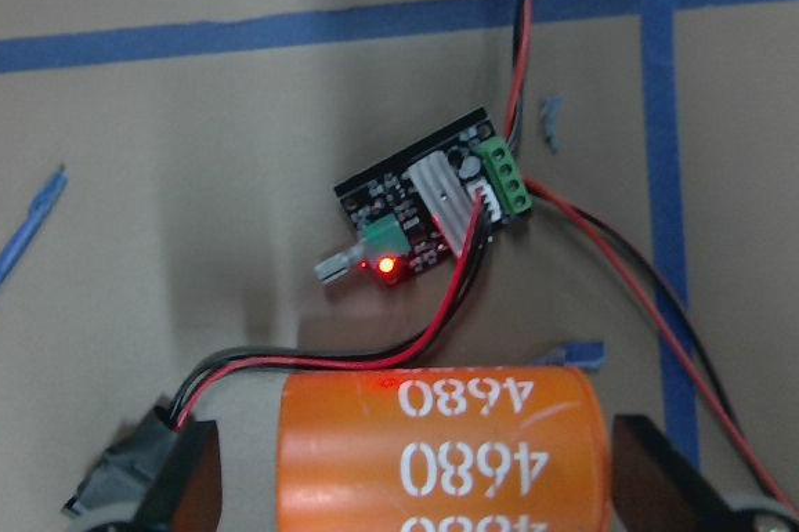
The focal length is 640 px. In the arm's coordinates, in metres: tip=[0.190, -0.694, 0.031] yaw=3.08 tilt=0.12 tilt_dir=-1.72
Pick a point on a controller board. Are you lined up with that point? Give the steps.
Controller board: at (433, 207)
Going straight down, the gripper lands at: (410, 432)
Offset right in the image ≈ 0.009 m
Offset up in the image ≈ 0.056 m
Image right, in the arm's axes = (cos(yaw), sin(yaw)) = (cos(3.08), sin(3.08)) = (-0.998, 0.062)
Image up, in the arm's axes = (-sin(yaw), cos(yaw)) = (-0.062, -0.998)
Move = offset right × image right + offset up × image up = 0.009 × (-0.998, 0.062) + 0.056 × (-0.062, -0.998) = (-0.012, -0.055) m
Goal = tip + move = (0.190, -0.694) + (-0.012, -0.055) = (0.178, -0.749) m
Length of the move = √((-0.012)² + (-0.055)²) = 0.056 m
Lined up (within 0.02 m)? 0.056 ≥ 0.02, so no
